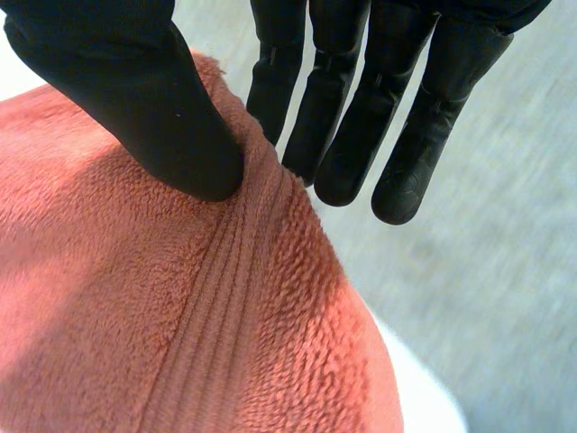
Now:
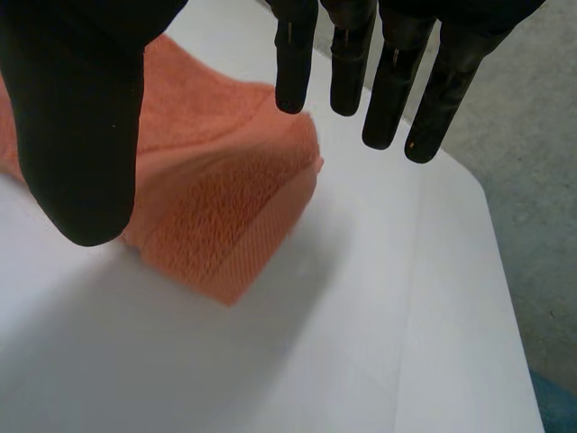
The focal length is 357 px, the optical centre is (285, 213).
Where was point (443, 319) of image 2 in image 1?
out of view
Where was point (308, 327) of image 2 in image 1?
out of view
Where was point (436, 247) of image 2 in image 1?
out of view
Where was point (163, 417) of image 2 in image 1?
out of view
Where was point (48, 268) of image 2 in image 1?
out of view
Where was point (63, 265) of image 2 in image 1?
out of view
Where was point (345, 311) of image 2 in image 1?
out of view
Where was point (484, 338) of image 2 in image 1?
out of view
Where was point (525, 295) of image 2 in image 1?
out of view
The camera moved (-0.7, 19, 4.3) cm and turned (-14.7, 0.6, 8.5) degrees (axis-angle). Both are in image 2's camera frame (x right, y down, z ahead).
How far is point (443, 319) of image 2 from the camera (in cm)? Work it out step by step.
Same point in image 1: out of view, so can't triangulate
Depth ≈ 25.9 cm
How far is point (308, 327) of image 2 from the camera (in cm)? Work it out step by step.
Same point in image 1: out of view, so can't triangulate
Depth ≈ 17.8 cm
